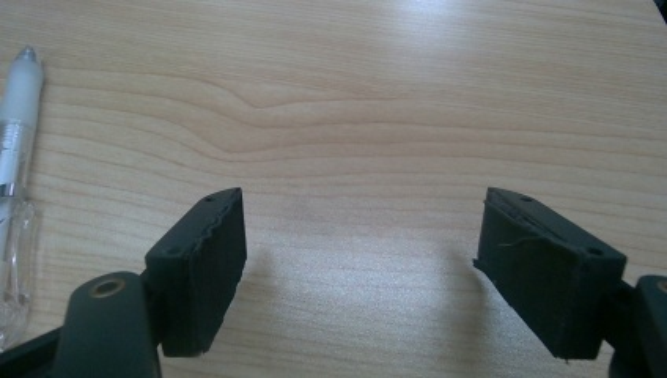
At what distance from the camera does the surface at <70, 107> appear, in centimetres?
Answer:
Close to 14.8 centimetres.
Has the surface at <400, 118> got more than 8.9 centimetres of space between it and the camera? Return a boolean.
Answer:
true
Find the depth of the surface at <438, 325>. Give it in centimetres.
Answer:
Depth: 10.3 centimetres.
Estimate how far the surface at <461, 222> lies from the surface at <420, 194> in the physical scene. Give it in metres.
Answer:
Approximately 0.017 metres.
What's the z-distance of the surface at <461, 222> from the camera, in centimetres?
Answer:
I'd estimate 12.0 centimetres.
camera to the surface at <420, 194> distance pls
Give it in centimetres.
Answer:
It's roughly 12.5 centimetres from the lens.
